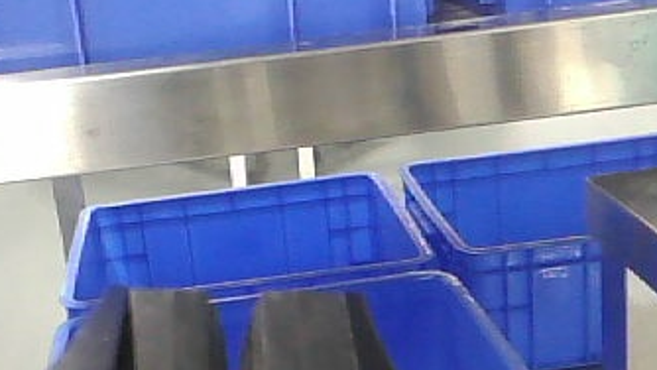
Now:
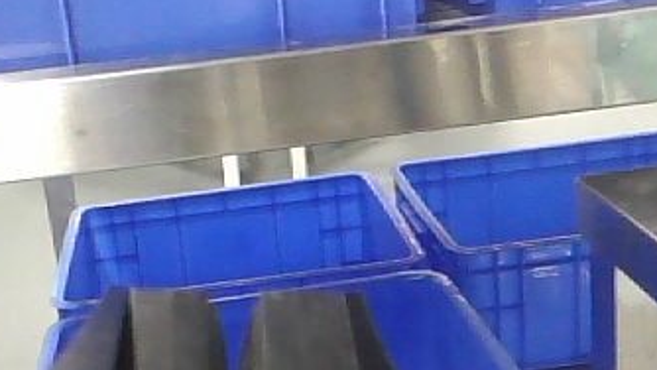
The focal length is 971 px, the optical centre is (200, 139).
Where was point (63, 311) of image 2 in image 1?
[72, 311]
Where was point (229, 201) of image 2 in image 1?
[237, 201]
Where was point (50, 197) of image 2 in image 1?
[59, 197]
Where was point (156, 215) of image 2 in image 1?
[164, 215]
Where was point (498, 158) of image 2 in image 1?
[507, 158]
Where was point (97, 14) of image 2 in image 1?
[108, 14]
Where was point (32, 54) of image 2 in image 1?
[44, 53]
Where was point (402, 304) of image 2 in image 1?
[411, 304]
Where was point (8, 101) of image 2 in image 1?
[20, 101]
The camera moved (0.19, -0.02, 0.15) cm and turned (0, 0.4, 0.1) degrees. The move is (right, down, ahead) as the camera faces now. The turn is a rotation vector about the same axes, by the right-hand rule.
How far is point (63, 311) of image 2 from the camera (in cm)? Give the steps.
Same point in image 1: (72, 311)
Lens distortion: small
Without the rotation = (72, 311) rotated by (0, -0.4, -0.1) degrees = (65, 311)
Shift in x = 65 - 63 = 2 px, too small to triangulate
Estimated depth ≈ 105.8 cm
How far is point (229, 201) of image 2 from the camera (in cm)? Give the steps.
Same point in image 1: (237, 201)
Lens distortion: small
Without the rotation = (237, 201) rotated by (0, -0.4, -0.1) degrees = (230, 201)
Shift in x = 230 - 229 = 1 px, too small to triangulate
Estimated depth ≈ 135.2 cm
